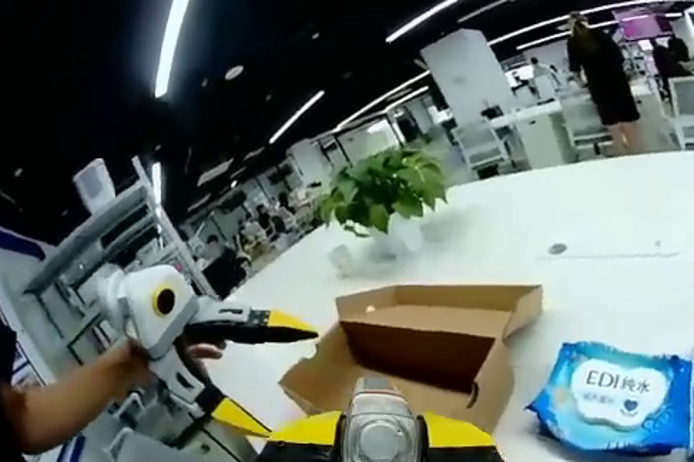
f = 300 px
### Which would survive longer if the image were gradually cropped from the right: the blue packet at pixel (609, 399) or the potted plant?
The potted plant.

### If the photo were a map with north at the top, would the blue packet at pixel (609, 399) be north of the potted plant?
No.

### Which piece, right or left, would the blue packet at pixel (609, 399) land in if the picture were sliced top to bottom at a point between the potted plant and the blue packet at pixel (609, 399)?
Right.

### Would a depth camera at this viewpoint give the blue packet at pixel (609, 399) a lesser depth reading than the potted plant?
Yes.

### If someone wrongly assumed the blue packet at pixel (609, 399) and the potted plant were equally far from the camera, would they overestimate or underestimate how big the potted plant is compared with the blue packet at pixel (609, 399)?
Underestimate.

### If the items were listed from top to bottom as they appear in the image, would the potted plant come after the blue packet at pixel (609, 399)?
No.

